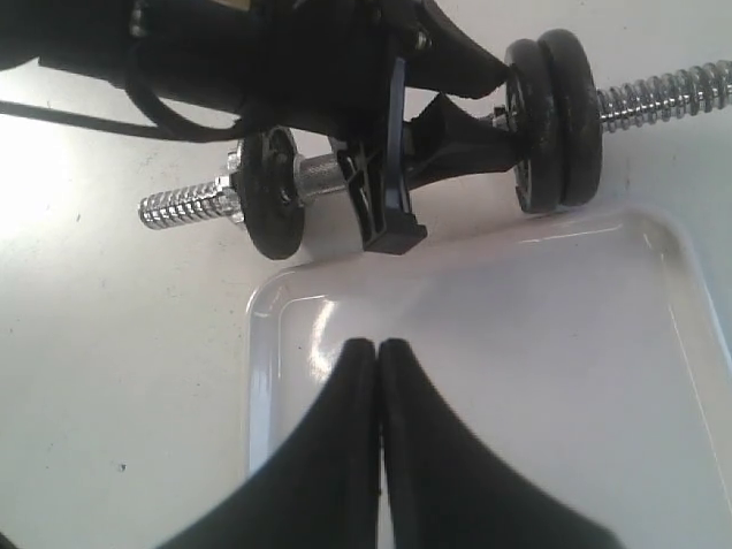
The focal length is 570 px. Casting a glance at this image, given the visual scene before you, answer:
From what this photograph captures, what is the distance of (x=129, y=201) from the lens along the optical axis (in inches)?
18.93

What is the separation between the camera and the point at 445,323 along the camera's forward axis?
0.34 m

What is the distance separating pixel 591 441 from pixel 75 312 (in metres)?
0.39

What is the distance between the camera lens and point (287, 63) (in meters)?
0.23

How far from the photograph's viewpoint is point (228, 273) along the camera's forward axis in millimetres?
419

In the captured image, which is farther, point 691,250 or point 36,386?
point 36,386

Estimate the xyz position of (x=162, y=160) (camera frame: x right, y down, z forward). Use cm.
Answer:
(-17.2, -9.7, 48.0)

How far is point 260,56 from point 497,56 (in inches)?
8.97

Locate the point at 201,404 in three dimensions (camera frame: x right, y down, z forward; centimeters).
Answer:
(-11.2, 8.8, 39.2)

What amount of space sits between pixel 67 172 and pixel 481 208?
386 millimetres

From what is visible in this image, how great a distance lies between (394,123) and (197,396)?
0.25m

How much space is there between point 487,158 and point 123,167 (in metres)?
0.35

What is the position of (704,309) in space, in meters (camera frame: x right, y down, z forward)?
(0.172, 0.017, 0.292)

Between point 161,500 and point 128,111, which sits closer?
point 161,500

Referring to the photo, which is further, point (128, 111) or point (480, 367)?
point (128, 111)

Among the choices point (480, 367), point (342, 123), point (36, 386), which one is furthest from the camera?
point (36, 386)

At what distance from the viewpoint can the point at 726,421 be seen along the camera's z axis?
27.6 cm

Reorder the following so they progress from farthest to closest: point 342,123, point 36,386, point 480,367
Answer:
point 36,386, point 480,367, point 342,123

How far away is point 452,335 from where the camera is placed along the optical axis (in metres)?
0.33

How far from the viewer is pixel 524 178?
0.29m

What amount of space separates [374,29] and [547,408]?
206mm

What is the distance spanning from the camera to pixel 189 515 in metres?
0.37

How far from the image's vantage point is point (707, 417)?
0.919 ft
